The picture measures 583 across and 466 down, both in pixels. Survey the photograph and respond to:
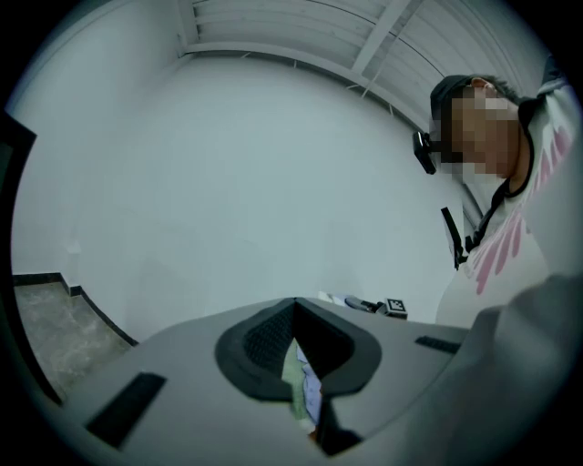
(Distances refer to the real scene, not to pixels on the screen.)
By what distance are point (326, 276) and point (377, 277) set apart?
35.3cm

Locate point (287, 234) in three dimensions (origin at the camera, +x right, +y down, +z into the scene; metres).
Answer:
(-0.017, 0.018, 0.685)

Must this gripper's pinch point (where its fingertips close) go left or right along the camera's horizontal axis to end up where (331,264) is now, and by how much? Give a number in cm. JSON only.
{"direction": "right", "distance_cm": 20.6}

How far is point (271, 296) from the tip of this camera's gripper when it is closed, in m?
0.586

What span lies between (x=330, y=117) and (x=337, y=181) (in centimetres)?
58.9

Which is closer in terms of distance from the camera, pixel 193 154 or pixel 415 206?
pixel 193 154

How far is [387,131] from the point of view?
987mm

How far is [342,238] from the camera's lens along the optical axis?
2.421 feet

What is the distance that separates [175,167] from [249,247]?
626 millimetres

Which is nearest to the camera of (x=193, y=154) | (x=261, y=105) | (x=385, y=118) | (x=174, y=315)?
(x=174, y=315)

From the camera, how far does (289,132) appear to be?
2.578ft

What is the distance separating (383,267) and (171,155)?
147.3 centimetres

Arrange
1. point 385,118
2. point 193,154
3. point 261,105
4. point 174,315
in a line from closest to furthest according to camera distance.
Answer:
1. point 174,315
2. point 193,154
3. point 261,105
4. point 385,118

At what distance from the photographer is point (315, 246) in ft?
2.306

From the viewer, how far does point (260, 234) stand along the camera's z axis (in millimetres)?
657

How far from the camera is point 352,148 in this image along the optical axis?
2.809 feet

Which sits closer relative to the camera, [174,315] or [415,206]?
[174,315]

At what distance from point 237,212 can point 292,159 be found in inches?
17.47

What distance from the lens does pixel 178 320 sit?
19.77 inches

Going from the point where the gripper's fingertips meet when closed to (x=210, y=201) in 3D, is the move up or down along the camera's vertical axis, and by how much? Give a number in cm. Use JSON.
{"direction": "up", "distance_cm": 19.8}

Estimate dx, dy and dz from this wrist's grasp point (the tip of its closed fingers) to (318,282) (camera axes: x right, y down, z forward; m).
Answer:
(0.134, 0.214, 0.566)

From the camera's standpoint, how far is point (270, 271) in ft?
2.103

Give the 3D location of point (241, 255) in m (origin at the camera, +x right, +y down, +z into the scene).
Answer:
(-0.230, 0.116, 0.622)

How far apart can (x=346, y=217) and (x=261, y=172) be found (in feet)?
1.762

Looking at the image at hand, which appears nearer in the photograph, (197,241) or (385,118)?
(197,241)

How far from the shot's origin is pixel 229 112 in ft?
2.344

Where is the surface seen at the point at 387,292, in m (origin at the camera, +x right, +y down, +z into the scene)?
(0.626, 0.401, 0.740)
